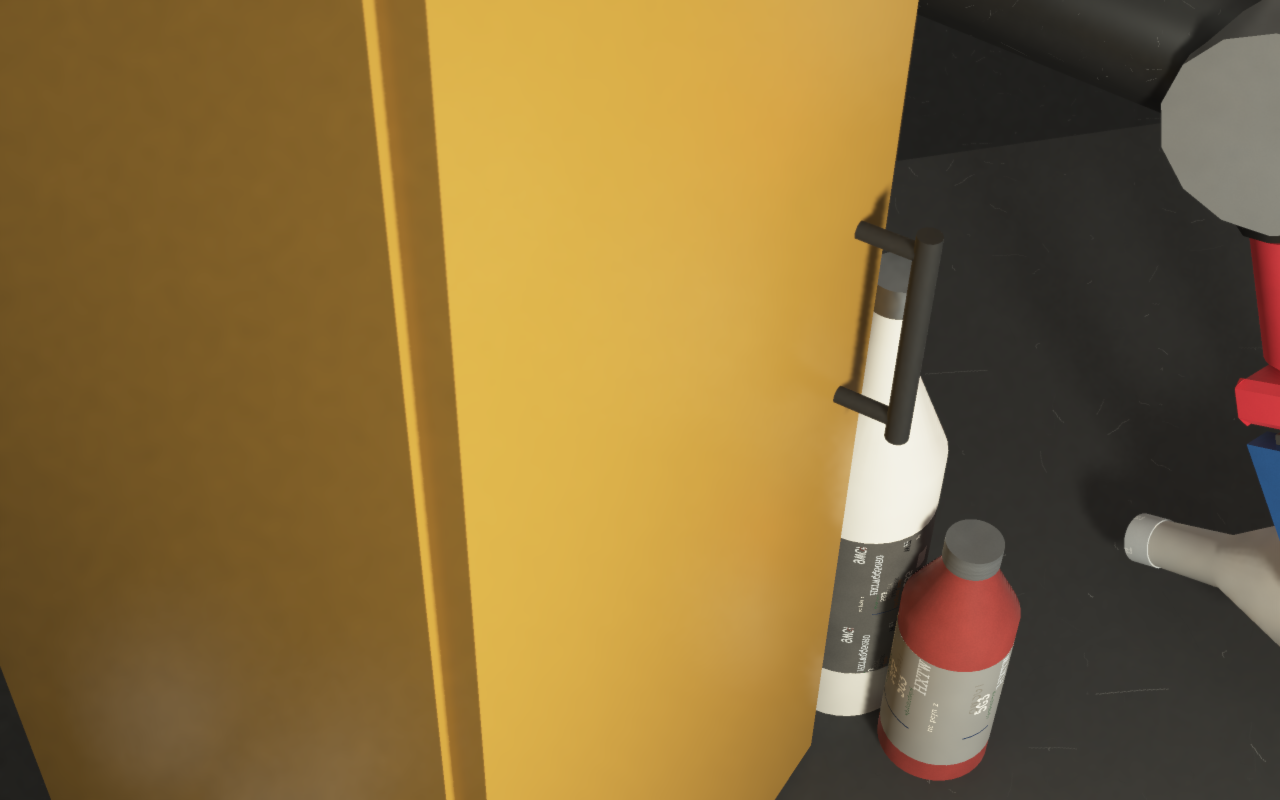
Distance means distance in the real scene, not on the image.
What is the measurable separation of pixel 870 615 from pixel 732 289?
1.275 ft

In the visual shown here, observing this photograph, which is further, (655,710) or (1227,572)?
(1227,572)

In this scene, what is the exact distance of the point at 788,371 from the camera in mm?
709

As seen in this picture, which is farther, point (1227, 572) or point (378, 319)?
point (1227, 572)

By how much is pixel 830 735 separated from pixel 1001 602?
0.505 feet

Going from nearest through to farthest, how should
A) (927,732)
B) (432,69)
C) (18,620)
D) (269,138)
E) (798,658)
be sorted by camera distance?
(432,69) < (269,138) < (18,620) < (798,658) < (927,732)

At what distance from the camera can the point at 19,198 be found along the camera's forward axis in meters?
0.523

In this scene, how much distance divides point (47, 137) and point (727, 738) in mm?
468

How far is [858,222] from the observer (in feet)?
2.340

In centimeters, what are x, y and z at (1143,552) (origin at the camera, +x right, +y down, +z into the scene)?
(30.1, 9.1, 106.9)

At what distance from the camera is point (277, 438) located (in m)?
0.526

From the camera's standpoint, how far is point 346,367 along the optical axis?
484 mm

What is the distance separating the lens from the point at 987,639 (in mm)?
916

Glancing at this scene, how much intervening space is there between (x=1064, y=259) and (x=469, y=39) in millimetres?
981

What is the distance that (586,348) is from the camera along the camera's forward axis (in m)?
0.532

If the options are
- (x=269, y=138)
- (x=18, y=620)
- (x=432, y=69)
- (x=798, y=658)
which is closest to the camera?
(x=432, y=69)

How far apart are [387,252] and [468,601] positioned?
131mm

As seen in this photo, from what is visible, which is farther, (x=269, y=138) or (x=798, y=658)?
(x=798, y=658)

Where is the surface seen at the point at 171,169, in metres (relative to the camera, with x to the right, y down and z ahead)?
(-0.124, -0.061, 0.472)

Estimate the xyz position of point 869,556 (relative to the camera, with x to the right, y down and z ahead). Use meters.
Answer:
(0.119, 0.081, 0.929)

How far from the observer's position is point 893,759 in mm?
1003

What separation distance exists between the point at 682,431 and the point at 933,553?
0.521m

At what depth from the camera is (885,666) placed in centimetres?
100.3
